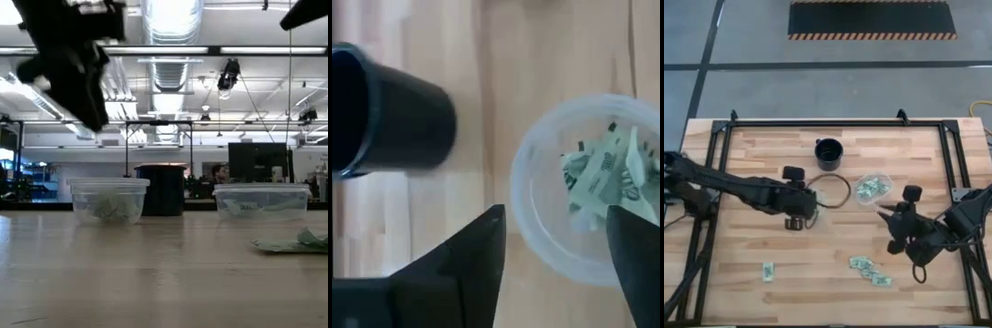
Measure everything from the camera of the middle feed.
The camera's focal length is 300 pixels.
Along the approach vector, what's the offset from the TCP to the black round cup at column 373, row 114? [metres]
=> about 0.10 metres
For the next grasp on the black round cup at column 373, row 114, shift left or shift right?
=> left
